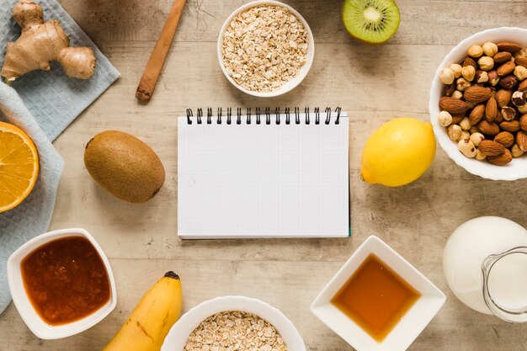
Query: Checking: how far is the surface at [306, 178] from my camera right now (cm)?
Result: Around 73.8 centimeters
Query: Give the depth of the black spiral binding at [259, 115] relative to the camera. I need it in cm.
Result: Around 74.0 centimeters
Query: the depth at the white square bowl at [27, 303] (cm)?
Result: Around 70.8 centimeters
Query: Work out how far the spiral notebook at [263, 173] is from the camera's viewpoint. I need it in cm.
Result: Around 73.9 centimeters
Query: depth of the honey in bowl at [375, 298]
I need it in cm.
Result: Around 72.3 centimeters
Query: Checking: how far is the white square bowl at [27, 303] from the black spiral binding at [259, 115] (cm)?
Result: Around 25.7 centimeters
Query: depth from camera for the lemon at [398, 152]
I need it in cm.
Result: Around 68.2 centimeters
